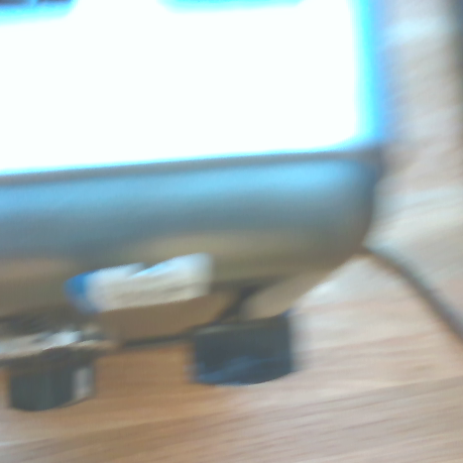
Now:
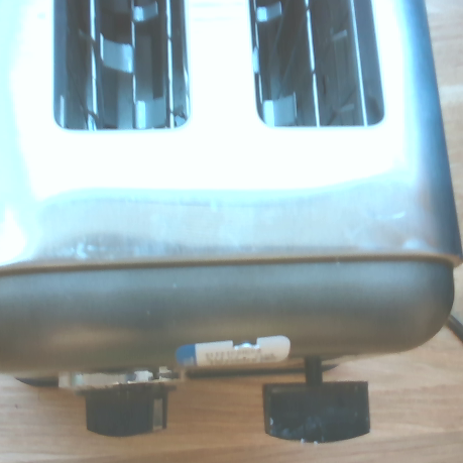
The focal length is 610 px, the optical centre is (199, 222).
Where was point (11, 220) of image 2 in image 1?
out of view
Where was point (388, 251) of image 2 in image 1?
[306, 150]
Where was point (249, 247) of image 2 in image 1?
[146, 152]
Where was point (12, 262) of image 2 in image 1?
out of view
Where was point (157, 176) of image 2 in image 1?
[32, 75]
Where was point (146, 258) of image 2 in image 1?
[22, 171]
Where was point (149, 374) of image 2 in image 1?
[69, 336]
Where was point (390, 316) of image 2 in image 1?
[315, 225]
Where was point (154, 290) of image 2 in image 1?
[36, 209]
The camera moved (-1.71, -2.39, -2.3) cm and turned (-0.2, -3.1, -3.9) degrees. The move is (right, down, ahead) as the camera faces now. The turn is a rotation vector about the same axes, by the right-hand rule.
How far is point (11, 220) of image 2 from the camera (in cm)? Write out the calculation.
In image 1: out of view, so can't triangulate
Estimated depth ≈ 16.3 cm
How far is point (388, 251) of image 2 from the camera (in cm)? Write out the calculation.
In image 1: (306, 150)
Lens distortion: small
With the camera's turn undone = (306, 150) rotated by (0.2, 3.1, 3.9) degrees = (345, 156)
Shift in y = 156 - 251 = -95 px
Pixels from centre = 156 - 222 = -66 px
Depth = (focal length · move down - pixels from centre · move ahead) / shift = (610 · (-2.39) - (-66) · (-2.3)) / (-95) = (-1457.9 - 151.8) / (-95) = -1609.7 / (-95) = 16.9 cm
